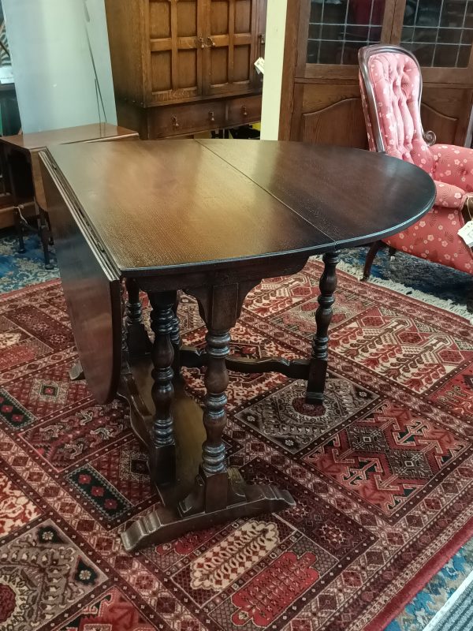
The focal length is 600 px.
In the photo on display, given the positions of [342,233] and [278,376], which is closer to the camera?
[342,233]

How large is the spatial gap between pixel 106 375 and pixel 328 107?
107 inches

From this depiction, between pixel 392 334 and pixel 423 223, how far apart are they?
1.98ft

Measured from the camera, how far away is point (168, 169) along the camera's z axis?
1.80 metres

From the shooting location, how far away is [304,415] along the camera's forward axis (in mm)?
2105

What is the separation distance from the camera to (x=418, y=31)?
3531 mm

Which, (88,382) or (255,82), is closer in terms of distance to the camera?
(88,382)

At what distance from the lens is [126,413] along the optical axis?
208 centimetres

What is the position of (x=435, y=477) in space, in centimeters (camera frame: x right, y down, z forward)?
(61, 50, 184)

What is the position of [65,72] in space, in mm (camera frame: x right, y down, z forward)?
(-1001, -1422, 3535)

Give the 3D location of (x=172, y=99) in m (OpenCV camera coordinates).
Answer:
(-0.41, -1.39, 3.88)

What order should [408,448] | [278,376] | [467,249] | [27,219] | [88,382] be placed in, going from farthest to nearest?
[27,219] > [467,249] > [278,376] > [408,448] > [88,382]

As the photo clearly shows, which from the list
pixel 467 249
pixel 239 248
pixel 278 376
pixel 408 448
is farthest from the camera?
pixel 467 249

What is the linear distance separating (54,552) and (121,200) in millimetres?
918

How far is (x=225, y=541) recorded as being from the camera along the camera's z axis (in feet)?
5.25

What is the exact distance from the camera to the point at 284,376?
233 cm

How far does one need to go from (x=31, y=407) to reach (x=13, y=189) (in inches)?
66.4

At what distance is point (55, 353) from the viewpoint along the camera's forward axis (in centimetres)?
240

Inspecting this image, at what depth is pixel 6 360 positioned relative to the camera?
2.34 metres

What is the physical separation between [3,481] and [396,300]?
1954 mm

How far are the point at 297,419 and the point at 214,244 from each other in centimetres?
98

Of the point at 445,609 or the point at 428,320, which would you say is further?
the point at 428,320

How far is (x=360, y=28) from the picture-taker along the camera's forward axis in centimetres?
348
